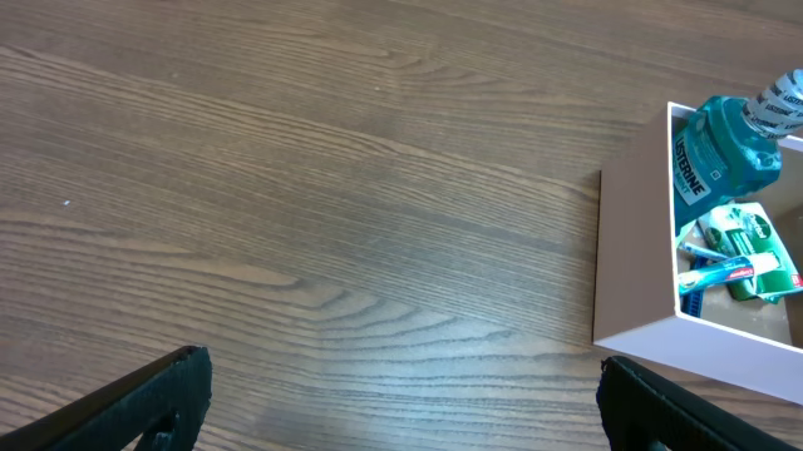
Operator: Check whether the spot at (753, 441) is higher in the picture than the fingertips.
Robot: No
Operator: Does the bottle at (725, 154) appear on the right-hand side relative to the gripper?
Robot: Yes
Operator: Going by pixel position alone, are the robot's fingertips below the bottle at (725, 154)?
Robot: Yes
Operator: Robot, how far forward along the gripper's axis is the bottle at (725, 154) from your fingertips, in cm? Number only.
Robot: 21.3
